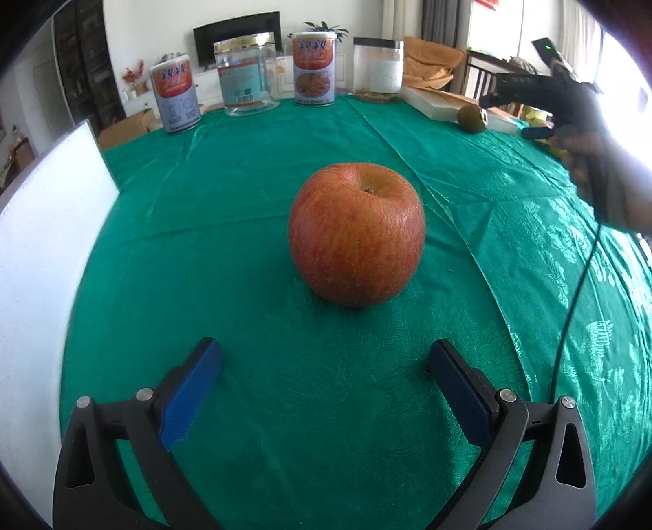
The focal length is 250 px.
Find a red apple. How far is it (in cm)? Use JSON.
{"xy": [356, 225], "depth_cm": 8.8}
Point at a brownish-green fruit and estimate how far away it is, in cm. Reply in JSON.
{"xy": [472, 118], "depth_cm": 26.5}
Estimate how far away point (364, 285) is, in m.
0.097
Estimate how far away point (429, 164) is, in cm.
21.5
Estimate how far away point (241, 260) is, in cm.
14.6
